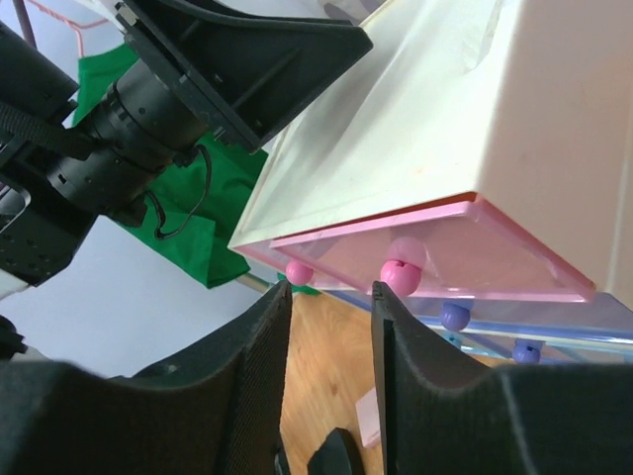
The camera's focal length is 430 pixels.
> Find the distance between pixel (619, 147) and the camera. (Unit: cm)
About 17.2 centimeters.
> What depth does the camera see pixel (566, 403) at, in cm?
Looks like 3.0 centimeters.
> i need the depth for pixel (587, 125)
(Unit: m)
The camera is 0.161 meters from pixel (587, 125).
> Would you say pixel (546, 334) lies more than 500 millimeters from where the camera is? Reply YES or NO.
NO
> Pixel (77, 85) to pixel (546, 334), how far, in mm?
Somewhere around 316 millimeters.
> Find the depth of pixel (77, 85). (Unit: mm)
Looks like 268 millimeters.
